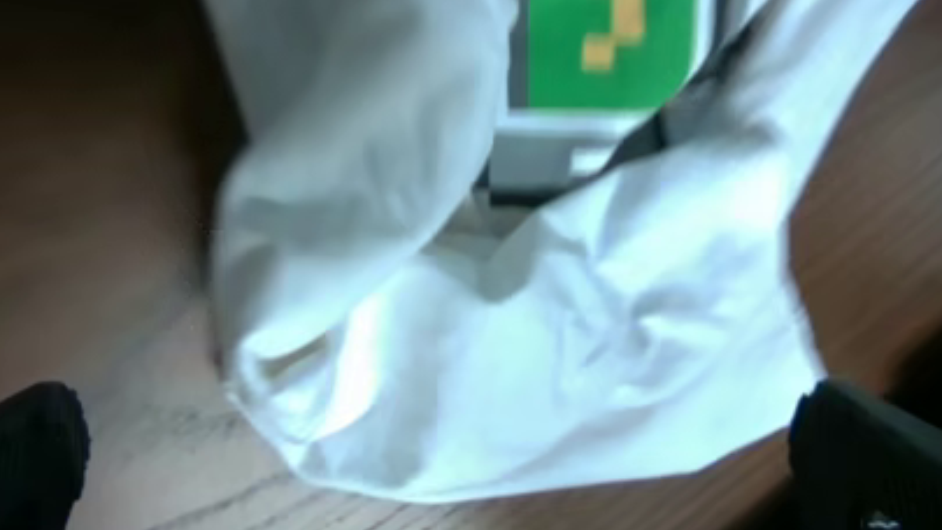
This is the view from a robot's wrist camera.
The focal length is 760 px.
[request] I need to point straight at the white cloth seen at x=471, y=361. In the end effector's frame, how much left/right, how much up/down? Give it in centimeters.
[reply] 0.9 to the right, 8.2 down
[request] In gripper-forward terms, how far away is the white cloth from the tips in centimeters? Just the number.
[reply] 10.4
